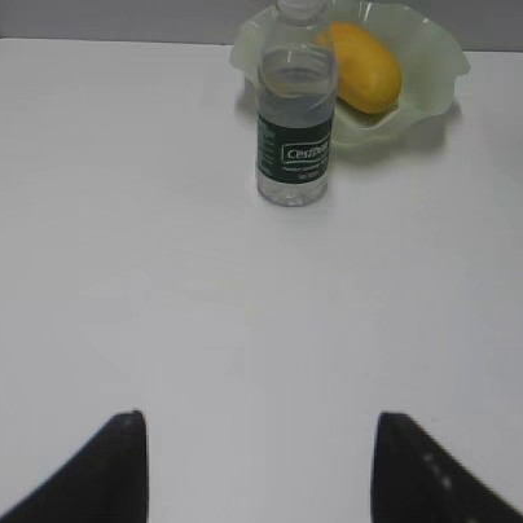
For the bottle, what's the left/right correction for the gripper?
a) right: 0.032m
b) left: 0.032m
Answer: a
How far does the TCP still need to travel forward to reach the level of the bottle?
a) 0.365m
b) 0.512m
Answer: a
